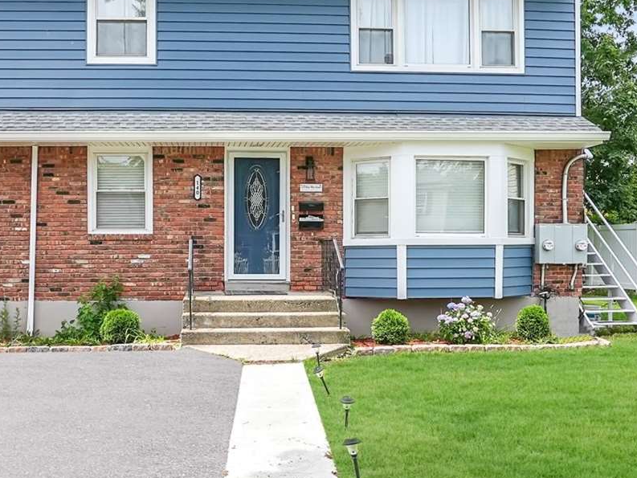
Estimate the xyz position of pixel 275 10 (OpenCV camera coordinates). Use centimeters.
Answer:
(-79, -387, 1256)

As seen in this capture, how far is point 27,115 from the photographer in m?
11.7

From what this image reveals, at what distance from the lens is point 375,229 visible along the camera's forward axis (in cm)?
1187

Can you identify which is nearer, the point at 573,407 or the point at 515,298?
the point at 573,407

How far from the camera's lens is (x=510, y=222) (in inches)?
482

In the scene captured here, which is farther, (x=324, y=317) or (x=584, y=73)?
(x=584, y=73)

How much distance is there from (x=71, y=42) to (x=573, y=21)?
8.63m

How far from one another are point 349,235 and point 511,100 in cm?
384

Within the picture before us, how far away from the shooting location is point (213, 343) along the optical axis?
10417 mm

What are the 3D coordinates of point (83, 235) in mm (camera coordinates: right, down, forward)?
(-3841, -46, 11499)

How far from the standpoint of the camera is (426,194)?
11.7 m

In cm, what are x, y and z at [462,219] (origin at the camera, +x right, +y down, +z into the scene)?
(223, -28, 1185)

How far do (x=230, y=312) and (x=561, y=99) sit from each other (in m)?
6.95

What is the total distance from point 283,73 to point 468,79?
3.19 meters

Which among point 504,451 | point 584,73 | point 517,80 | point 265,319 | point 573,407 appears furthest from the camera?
point 584,73

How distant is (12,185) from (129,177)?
188 centimetres

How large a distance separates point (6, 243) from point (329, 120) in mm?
5606

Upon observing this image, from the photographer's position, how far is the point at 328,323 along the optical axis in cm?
1091

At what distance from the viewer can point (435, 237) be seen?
1160 cm

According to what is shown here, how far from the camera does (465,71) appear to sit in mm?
12918

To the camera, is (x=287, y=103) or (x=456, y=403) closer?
(x=456, y=403)

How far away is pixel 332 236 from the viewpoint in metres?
12.0

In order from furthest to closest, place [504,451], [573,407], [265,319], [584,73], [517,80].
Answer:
[584,73]
[517,80]
[265,319]
[573,407]
[504,451]
